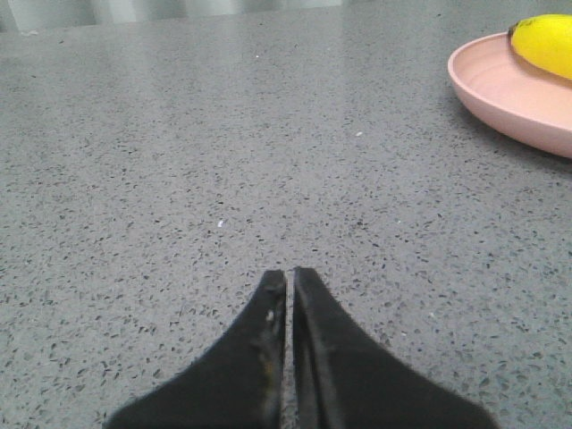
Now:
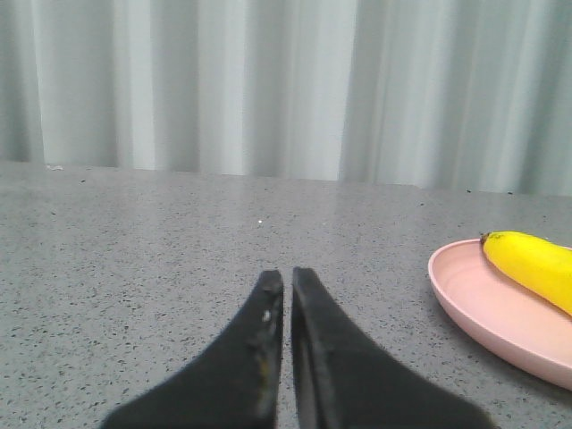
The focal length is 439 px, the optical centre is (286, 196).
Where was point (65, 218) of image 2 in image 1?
[48, 79]
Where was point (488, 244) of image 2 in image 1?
[517, 35]
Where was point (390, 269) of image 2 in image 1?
[405, 82]
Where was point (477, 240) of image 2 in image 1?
[504, 34]
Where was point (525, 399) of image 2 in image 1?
[558, 183]
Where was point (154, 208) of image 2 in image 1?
[141, 58]
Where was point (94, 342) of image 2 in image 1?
[95, 186]
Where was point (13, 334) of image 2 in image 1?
[11, 189]
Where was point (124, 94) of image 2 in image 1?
out of view
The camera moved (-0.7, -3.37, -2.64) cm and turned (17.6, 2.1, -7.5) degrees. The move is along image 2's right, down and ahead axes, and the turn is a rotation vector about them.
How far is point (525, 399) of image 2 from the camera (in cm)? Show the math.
Match in image 1: (558, 183)
Lens distortion: small
Without the rotation = (558, 183) rotated by (-17.6, -2.1, 7.5) degrees = (540, 356)
Parallax in y = 356 - 399 = -43 px
Pixels from centre = 356 - 196 = 160 px
Depth = (focal length · move down - pixels from centre · move ahead) / parallax = (439 · (-3.37) - 160 · (-2.64)) / (-43) = (-1479.43 - (-422.4)) / (-43) = -1057.03 / (-43) = 24.6 cm
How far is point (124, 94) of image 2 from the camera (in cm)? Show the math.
Match in image 1: out of view, so can't triangulate
Depth ≈ 70.2 cm
